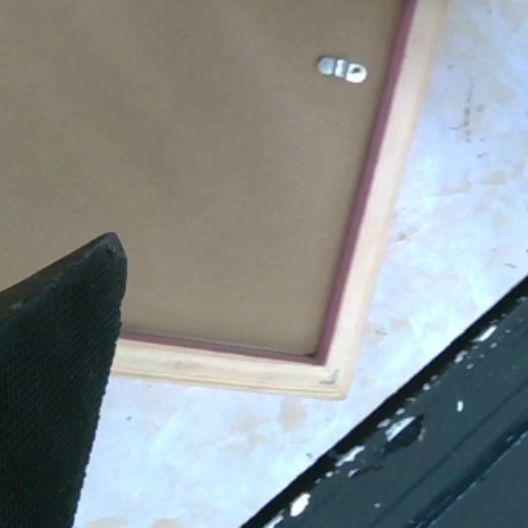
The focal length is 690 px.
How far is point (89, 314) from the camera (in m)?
0.125
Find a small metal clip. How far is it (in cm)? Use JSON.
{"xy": [333, 67], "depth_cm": 31.2}
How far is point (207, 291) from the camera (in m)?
0.299
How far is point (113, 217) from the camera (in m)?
0.281
